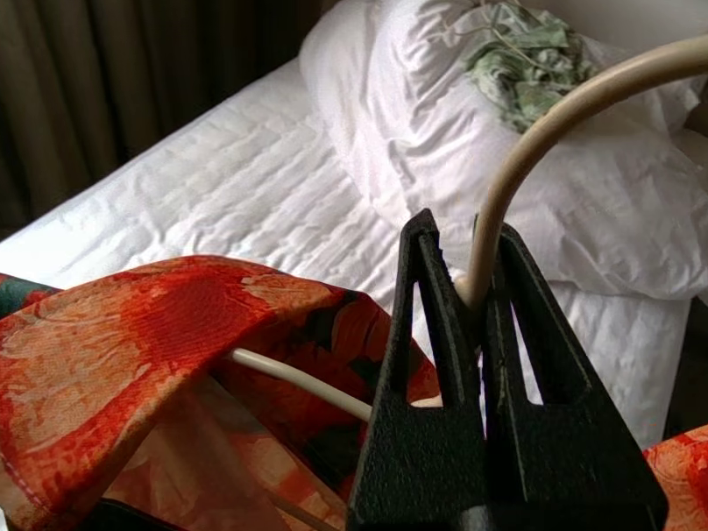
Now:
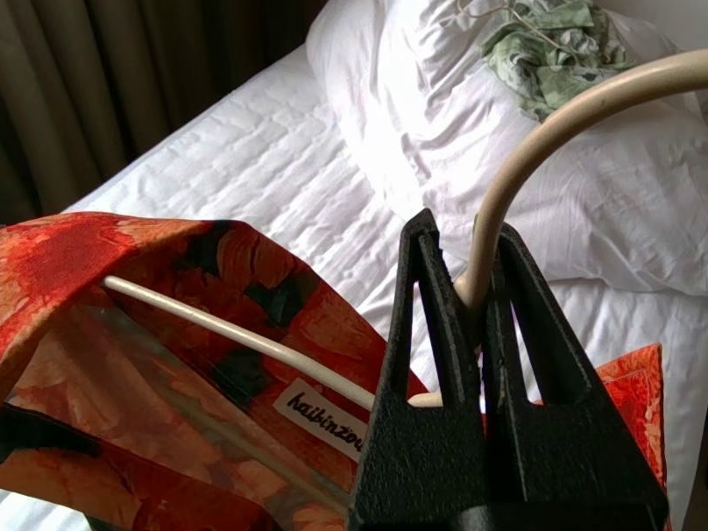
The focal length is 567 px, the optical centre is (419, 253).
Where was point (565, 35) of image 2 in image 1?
[542, 54]
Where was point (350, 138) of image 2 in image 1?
[339, 144]
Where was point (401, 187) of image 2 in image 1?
[387, 191]
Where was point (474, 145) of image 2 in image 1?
[456, 153]
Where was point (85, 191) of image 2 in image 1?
[78, 187]
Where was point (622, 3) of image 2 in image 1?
[595, 29]
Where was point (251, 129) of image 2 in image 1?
[244, 134]
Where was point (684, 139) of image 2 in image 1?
[650, 153]
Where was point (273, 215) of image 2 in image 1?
[264, 214]
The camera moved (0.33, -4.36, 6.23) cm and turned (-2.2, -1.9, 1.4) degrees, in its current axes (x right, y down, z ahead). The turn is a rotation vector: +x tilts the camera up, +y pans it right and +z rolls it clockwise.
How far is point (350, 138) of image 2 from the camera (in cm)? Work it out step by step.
Match in image 1: (339, 144)
Lens distortion: small
With the camera's turn undone = (339, 144) rotated by (2.2, 1.9, -1.4) degrees = (355, 124)
Disparity in y = 124 - 138 = -14 px
Pixels from centre = 124 - 253 = -129 px
Depth = (focal length · move down - pixels from centre · move ahead) / disparity = (567 · (-4.36) - (-129) · 6.23) / (-14) = (-2472.12 - (-803.67)) / (-14) = -1668.45 / (-14) = 119.2 cm
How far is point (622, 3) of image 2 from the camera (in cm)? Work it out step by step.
Match in image 1: (595, 29)
Lens distortion: small
With the camera's turn undone = (595, 29) rotated by (2.2, 1.9, -1.4) degrees = (613, -4)
Disparity in x = 613 - 622 = -9 px, too small to triangulate
Depth ≈ 134.6 cm
